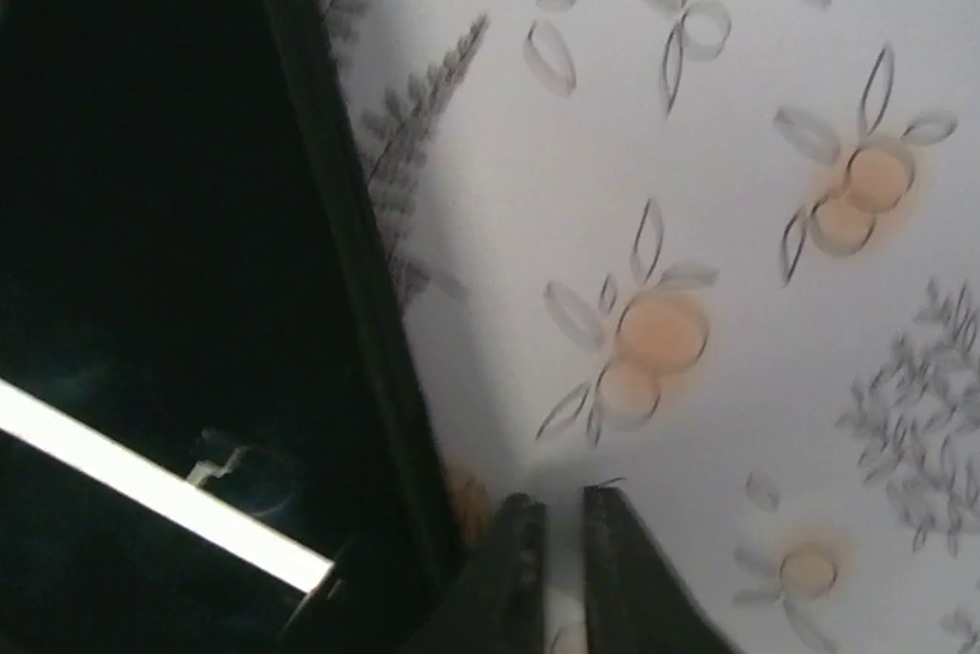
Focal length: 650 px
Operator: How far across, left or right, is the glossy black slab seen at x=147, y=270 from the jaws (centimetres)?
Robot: left by 6.0
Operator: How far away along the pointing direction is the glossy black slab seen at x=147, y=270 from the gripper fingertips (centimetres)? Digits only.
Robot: 1.1
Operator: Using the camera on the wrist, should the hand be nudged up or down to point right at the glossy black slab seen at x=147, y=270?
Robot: up
